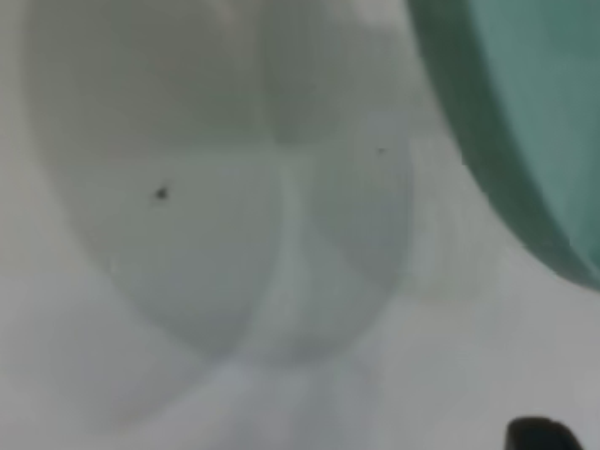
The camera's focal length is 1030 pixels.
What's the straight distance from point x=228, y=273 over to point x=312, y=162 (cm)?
around 7.3 centimetres
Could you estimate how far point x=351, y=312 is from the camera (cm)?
around 43.0 centimetres
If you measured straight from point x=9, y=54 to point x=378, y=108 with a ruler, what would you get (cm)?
around 18.2 centimetres
